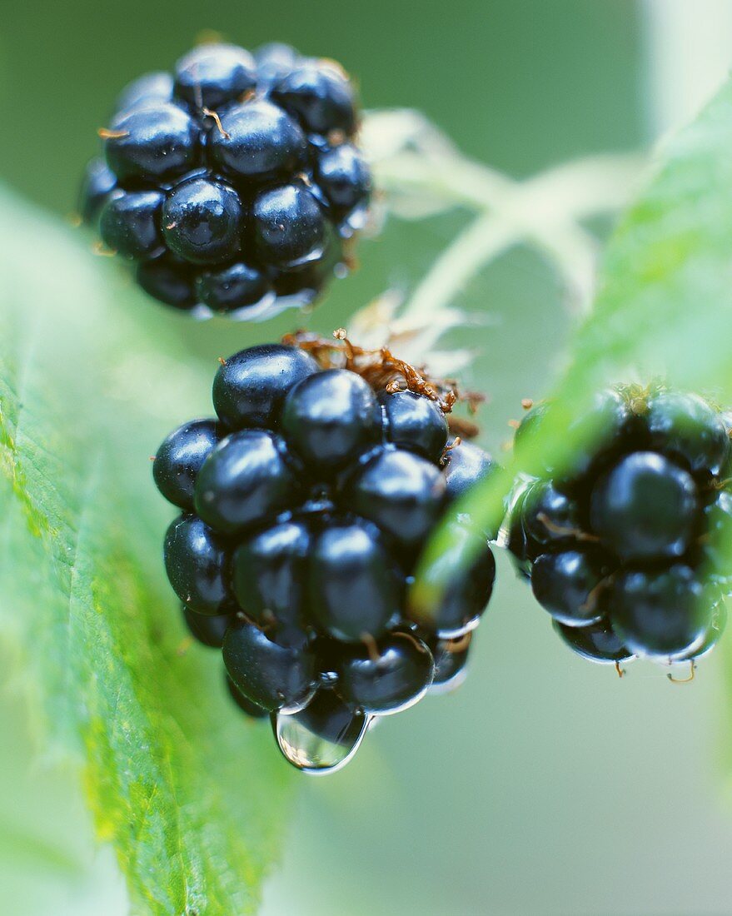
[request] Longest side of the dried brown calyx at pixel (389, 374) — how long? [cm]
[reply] 1 centimetre
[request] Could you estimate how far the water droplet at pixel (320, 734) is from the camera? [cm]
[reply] 8 centimetres
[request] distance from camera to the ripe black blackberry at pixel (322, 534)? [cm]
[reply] 7 centimetres
